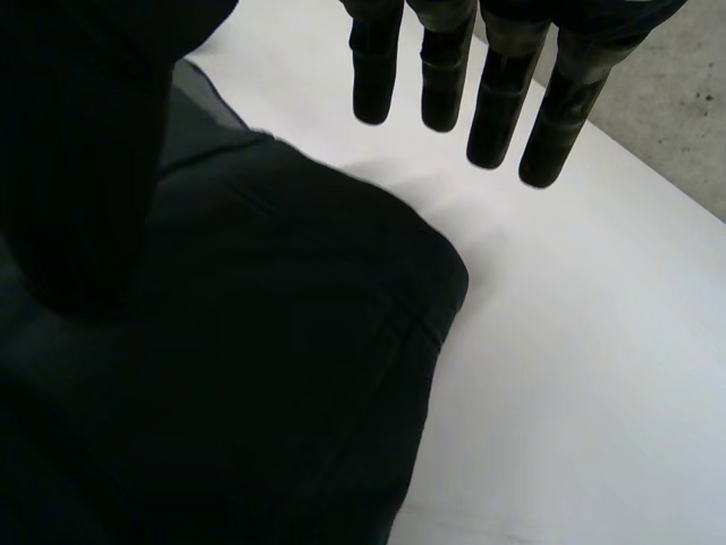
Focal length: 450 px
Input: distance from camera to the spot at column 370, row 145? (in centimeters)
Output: 23.8 cm
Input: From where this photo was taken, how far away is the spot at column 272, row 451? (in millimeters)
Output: 103 mm
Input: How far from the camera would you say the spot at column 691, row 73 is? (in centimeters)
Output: 43.2 cm
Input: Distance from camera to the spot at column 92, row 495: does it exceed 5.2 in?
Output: nope
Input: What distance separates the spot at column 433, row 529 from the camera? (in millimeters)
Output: 118 mm
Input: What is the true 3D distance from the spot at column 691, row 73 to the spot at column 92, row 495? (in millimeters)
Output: 562 mm
